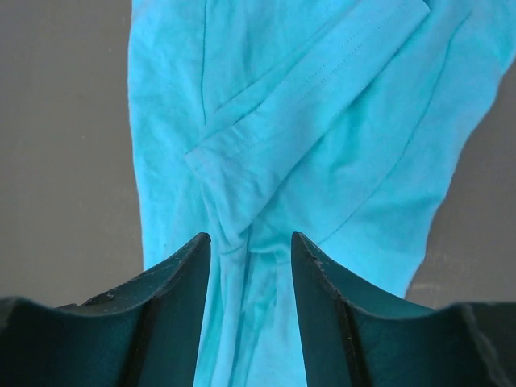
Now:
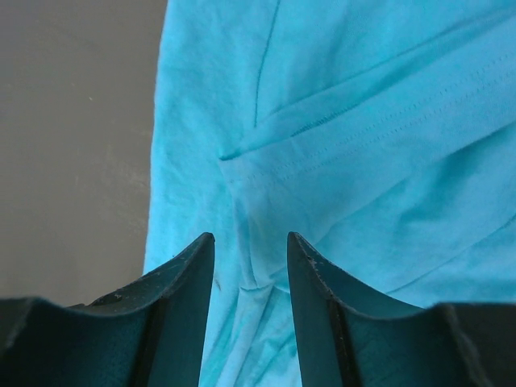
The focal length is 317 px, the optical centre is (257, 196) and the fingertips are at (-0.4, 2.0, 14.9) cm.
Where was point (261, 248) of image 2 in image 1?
[226, 213]
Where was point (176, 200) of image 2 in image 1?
[159, 197]
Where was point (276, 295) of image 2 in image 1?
[253, 258]
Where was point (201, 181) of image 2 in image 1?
[175, 177]
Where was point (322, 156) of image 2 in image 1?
[257, 133]
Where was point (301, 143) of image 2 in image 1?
[240, 128]
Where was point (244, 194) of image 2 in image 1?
[207, 176]
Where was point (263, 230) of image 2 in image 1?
[225, 198]
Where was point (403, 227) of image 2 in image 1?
[333, 175]
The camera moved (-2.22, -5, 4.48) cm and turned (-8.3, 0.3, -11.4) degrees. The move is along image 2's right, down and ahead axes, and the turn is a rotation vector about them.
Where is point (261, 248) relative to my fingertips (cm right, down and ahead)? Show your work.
Same point in image 1: (226, 213)
Lens distortion: small
Corrected for the turn = (226, 213) rotated by (8.3, -0.3, 11.4) degrees = (226, 161)
Shift in y = 161 − 248 = -87 px
Pixels from centre = 161 − 196 = -35 px
Depth = (focal length × move down − pixels from centre × move ahead) / shift = (317 × (-5) − (-35) × 4.48) / (-87) = (-1585 − (-156.8)) / (-87) = -1428.2 / (-87) = 16.4 cm
Right of the camera = (x − centre x) × depth / focal length = (261 − 257) × 16.4 / 317 = 0.2 cm
Down from the camera = (y − centre y) × depth / focal length = (248 − 196) × 16.4 / 317 = 2.7 cm
Offset = (right, down, depth) − fingertips = (0.2, 2.7, 16.4) − (-0.4, 2.0, 14.9) = (0.6, 0.7, 1.5) cm
Is that point where the fingertips would close? maybe
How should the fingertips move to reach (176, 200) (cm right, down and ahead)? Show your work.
Same point in image 1: (159, 197)
Lens distortion: small
Corrected for the turn = (159, 197) rotated by (8.3, -0.3, 11.4) degrees = (162, 131)
Shift in y = 131 − 200 = -69 px
Pixels from centre = 131 − 196 = -65 px
Depth = (focal length × move down − pixels from centre × move ahead) / shift = (317 × (-5) − (-65) × 4.48) / (-69) = (-1585 − (-291.2)) / (-69) = -1293.8 / (-69) = 18.8 cm
Right of the camera = (x − centre x) × depth / focal length = (176 − 257) × 18.8 / 317 = -4.8 cm
Down from the camera = (y − centre y) × depth / focal length = (200 − 196) × 18.8 / 317 = 0.2 cm
Offset = (right, down, depth) − fingertips = (-4.8, 0.2, 18.8) − (-0.4, 2.0, 14.9) = (-4.4, -1.8, 3.9) cm
Is that point where the fingertips would close? no
